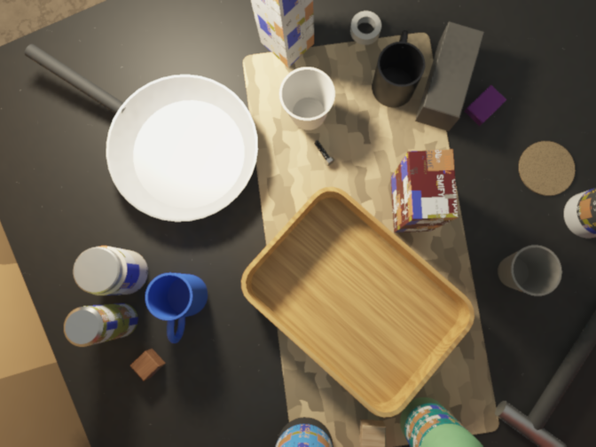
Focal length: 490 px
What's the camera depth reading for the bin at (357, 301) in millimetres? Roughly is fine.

779

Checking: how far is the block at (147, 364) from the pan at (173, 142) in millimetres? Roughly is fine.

361

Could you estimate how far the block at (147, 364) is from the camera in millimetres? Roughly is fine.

756

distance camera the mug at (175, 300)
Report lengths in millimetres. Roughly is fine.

794

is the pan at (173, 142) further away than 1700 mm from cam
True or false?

False

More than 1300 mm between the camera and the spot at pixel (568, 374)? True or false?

False

